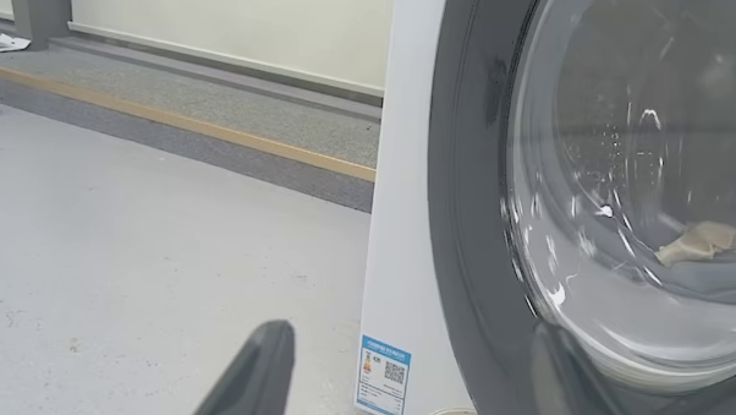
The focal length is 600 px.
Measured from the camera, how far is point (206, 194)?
5.048ft

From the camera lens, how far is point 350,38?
5.971ft

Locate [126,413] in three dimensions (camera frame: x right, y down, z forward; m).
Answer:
(-0.317, 0.271, 0.798)

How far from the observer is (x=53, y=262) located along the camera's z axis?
116.7 centimetres

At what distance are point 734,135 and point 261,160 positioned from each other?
1.275 metres

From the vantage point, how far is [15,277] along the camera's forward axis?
1107 mm

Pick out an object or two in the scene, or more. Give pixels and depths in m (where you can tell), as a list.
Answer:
- door [477, 208]
- blue label [384, 377]: 0.734 m

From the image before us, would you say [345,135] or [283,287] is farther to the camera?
[345,135]

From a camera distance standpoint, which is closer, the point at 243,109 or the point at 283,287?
the point at 283,287

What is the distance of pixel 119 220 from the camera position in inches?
53.27

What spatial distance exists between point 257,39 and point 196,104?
12.67 inches

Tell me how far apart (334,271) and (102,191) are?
0.658m

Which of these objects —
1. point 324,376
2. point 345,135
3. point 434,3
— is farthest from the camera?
point 345,135

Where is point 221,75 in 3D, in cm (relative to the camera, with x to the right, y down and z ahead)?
(-46.4, -41.8, 204.4)

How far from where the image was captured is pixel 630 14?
19.32 inches

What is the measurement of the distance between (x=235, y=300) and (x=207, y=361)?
0.181 meters

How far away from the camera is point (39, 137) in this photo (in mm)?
1816

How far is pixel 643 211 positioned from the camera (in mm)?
542
